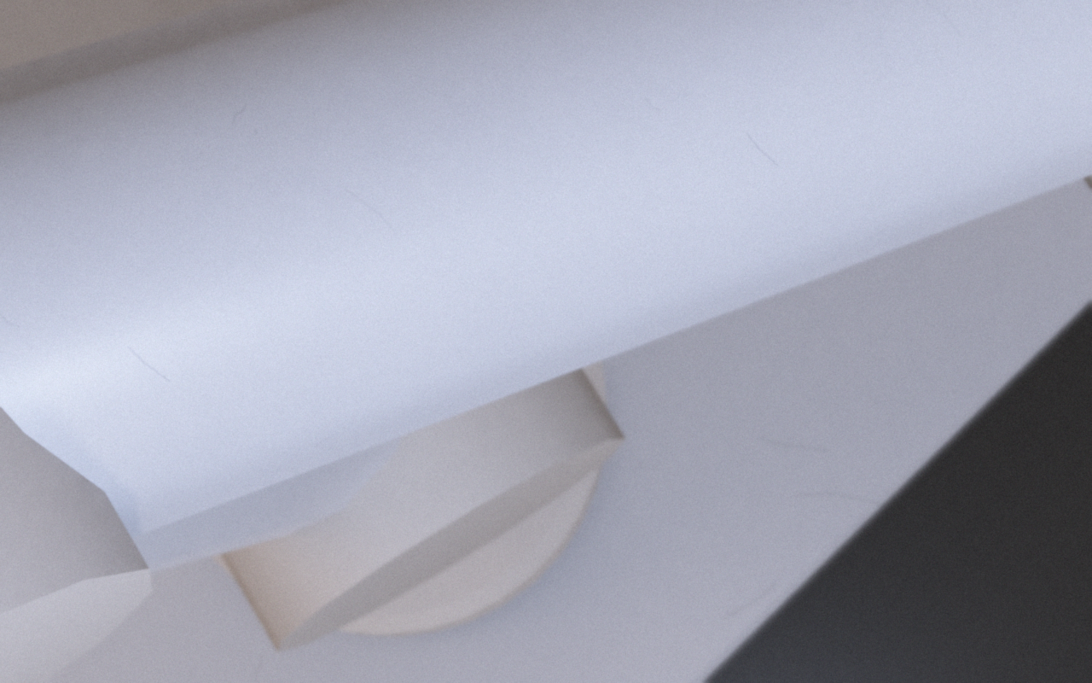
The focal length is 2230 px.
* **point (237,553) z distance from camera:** 16.7 inches
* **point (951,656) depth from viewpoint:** 49.6 inches
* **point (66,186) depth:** 10.2 inches
